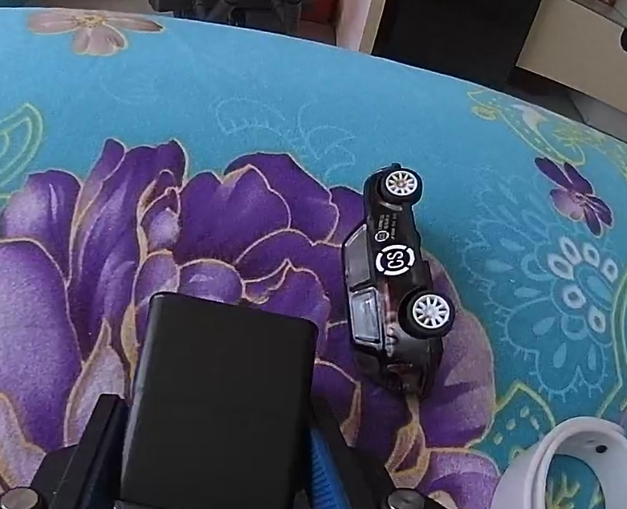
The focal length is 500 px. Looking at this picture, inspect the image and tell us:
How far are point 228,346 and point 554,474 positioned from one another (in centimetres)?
11.5

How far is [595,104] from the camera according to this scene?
4.101 feet

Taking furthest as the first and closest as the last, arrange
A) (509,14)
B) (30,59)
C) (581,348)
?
(509,14) > (30,59) > (581,348)

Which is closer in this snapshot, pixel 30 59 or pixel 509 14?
pixel 30 59

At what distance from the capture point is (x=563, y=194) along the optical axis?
0.217 m

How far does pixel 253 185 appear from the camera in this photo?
17.9 cm

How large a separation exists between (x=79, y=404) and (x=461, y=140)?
0.638 feet

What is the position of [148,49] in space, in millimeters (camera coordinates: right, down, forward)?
(-79, -106, 225)

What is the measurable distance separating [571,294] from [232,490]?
155mm

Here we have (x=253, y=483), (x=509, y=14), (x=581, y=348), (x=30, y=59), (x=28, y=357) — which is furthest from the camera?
(x=509, y=14)

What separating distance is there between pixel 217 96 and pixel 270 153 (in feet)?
0.140

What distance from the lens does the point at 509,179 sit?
0.701 feet

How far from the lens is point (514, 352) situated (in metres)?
0.161

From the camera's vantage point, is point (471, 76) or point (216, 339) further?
point (471, 76)

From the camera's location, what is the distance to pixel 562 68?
111.4 centimetres

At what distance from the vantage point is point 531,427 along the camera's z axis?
0.474ft

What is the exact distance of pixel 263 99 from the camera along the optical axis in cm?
21.3

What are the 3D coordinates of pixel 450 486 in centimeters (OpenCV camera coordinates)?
(4.3, 6.5, 12.8)

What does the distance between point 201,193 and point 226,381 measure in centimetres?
8.7

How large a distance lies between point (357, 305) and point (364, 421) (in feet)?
0.110

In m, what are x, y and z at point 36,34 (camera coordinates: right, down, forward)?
(-0.143, -0.123, 0.218)

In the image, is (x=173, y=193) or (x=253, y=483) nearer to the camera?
(x=253, y=483)

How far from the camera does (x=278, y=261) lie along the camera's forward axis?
0.528 ft
